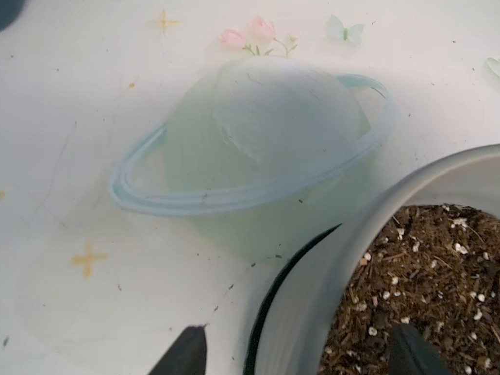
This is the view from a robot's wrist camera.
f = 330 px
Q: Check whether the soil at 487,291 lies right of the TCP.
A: yep
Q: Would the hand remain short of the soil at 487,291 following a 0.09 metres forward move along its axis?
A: nope
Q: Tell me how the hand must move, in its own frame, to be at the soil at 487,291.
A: 0.099 metres right, then 0.051 metres down, then 0.057 metres forward
